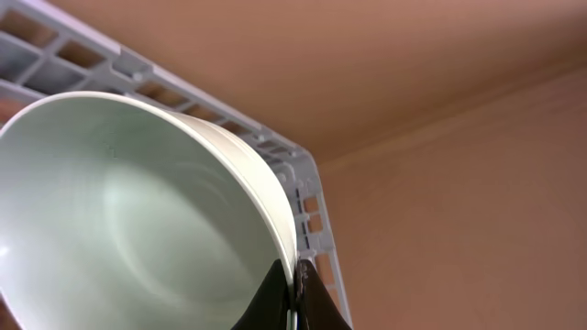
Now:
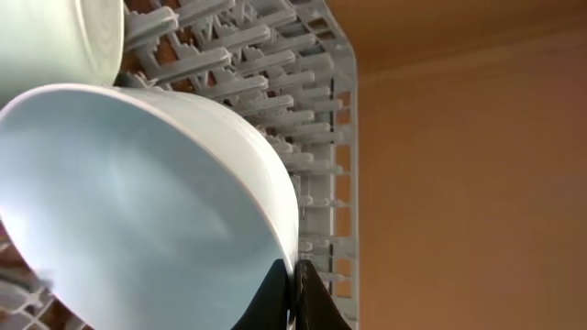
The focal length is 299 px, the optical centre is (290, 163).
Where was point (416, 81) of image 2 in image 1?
[380, 162]
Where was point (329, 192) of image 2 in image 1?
hidden
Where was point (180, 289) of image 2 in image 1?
out of view
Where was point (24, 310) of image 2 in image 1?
out of view
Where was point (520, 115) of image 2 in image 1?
[490, 182]
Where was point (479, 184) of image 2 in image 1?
[472, 262]
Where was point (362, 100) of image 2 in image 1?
[333, 189]
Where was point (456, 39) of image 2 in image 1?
[407, 121]
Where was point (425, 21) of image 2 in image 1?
[372, 116]
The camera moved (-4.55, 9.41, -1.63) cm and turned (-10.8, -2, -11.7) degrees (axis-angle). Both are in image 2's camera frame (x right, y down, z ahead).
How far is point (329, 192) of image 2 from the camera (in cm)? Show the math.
In image 1: hidden, so can't triangulate
Depth by eye ≈ 48.6 cm
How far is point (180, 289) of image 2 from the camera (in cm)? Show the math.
In image 1: out of view, so can't triangulate
Depth by eye ≈ 14.6 cm
